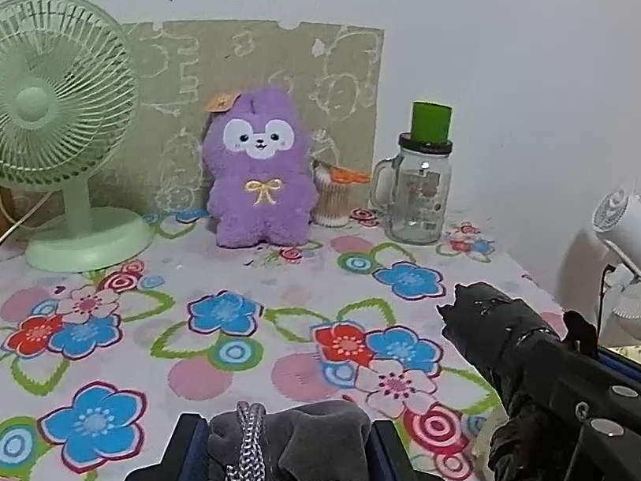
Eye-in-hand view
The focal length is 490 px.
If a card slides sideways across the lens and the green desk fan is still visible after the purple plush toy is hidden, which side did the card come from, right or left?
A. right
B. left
A. right
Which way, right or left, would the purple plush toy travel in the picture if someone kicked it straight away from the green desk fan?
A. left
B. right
B. right
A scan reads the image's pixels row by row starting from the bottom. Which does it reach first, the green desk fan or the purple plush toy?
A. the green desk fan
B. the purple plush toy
B. the purple plush toy
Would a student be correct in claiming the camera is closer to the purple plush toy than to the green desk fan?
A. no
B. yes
A. no
